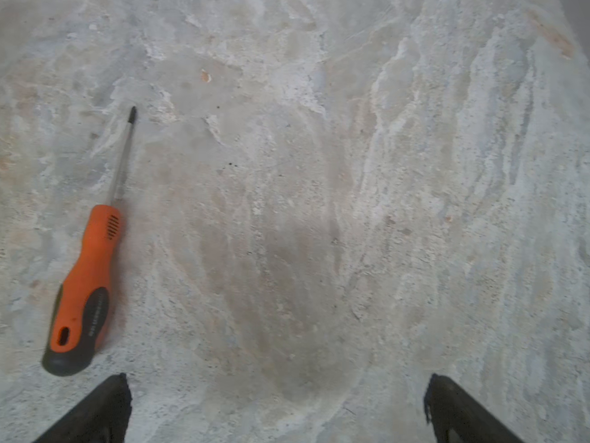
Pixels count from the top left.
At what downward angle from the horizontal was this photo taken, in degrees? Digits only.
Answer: 71
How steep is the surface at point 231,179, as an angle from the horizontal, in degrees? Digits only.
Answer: 0
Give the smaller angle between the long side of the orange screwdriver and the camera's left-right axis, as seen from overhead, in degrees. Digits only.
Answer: 88
